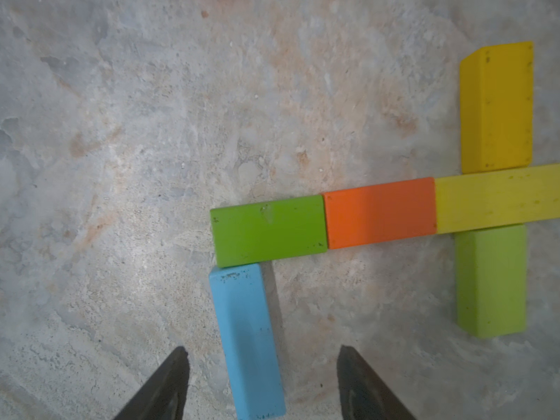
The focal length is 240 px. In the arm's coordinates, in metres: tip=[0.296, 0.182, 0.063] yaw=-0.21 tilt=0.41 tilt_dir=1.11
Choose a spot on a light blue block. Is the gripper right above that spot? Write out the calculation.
Light blue block: pixel (236, 283)
Where the gripper would land: (256, 314)
Gap right in the image ~ -0.012 m
Gap up in the image ~ 0.017 m
Image right, in the arm's axes = (cos(yaw), sin(yaw)) = (cos(-0.21), sin(-0.21)) = (0.978, -0.208)
Image up, in the arm's axes = (-sin(yaw), cos(yaw)) = (0.208, 0.978)
Move = gap right * image right + gap up * image up = -0.012 * (0.978, -0.208) + 0.017 * (0.208, 0.978) = (-0.008, 0.019) m
Goal = tip + move = (0.296, 0.182) + (-0.008, 0.019) = (0.288, 0.201) m
Distance to move = sqrt((-0.008)**2 + 0.019**2) = 0.021 m
Lined up (within 0.02 m)? 0.021 >= 0.02, so no
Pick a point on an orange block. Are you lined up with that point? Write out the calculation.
Orange block: pixel (385, 212)
Where the gripper would land: (256, 314)
Gap right in the image ~ 0.071 m
Gap up in the image ~ 0.054 m
Image right, in the arm's axes = (cos(yaw), sin(yaw)) = (cos(-0.21), sin(-0.21)) = (0.978, -0.208)
Image up, in the arm's axes = (-sin(yaw), cos(yaw)) = (0.208, 0.978)
Move = gap right * image right + gap up * image up = 0.071 * (0.978, -0.208) + 0.054 * (0.208, 0.978) = (0.081, 0.038) m
Goal = tip + move = (0.296, 0.182) + (0.081, 0.038) = (0.377, 0.220) m
Distance to move = sqrt(0.081**2 + 0.038**2) = 0.089 m
Lined up (within 0.02 m)? 0.089 >= 0.02, so no
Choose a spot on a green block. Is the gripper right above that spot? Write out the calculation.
Green block: pixel (278, 229)
Where the gripper would land: (256, 314)
Gap right in the image ~ 0.011 m
Gap up in the image ~ 0.045 m
Image right, in the arm's axes = (cos(yaw), sin(yaw)) = (cos(-0.21), sin(-0.21)) = (0.978, -0.208)
Image up, in the arm's axes = (-sin(yaw), cos(yaw)) = (0.208, 0.978)
Move = gap right * image right + gap up * image up = 0.011 * (0.978, -0.208) + 0.045 * (0.208, 0.978) = (0.020, 0.042) m
Goal = tip + move = (0.296, 0.182) + (0.020, 0.042) = (0.316, 0.224) m
Distance to move = sqrt(0.020**2 + 0.042**2) = 0.047 m
Lined up (within 0.02 m)? 0.047 >= 0.02, so no
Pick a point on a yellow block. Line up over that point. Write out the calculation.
Yellow block: pixel (539, 193)
Where the gripper would land: (256, 314)
Gap right in the image ~ 0.170 m
Gap up in the image ~ 0.066 m
Image right, in the arm's axes = (cos(yaw), sin(yaw)) = (cos(-0.21), sin(-0.21)) = (0.978, -0.208)
Image up, in the arm's axes = (-sin(yaw), cos(yaw)) = (0.208, 0.978)
Move = gap right * image right + gap up * image up = 0.170 * (0.978, -0.208) + 0.066 * (0.208, 0.978) = (0.180, 0.029) m
Goal = tip + move = (0.296, 0.182) + (0.180, 0.029) = (0.476, 0.211) m
Distance to move = sqrt(0.180**2 + 0.029**2) = 0.182 m
Lined up to begin with (within 0.02 m)? 0.182 >= 0.02, so no
